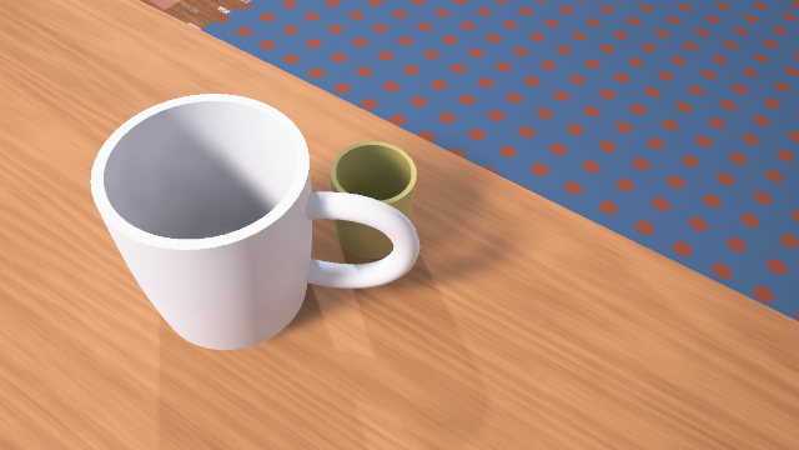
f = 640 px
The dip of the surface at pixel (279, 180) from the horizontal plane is 87°.
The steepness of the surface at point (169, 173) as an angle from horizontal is 88°.
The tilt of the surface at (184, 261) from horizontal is 90°.
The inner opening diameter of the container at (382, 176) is 0.032 m.
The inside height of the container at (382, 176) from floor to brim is 0.037 m.
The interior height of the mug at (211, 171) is 0.072 m.
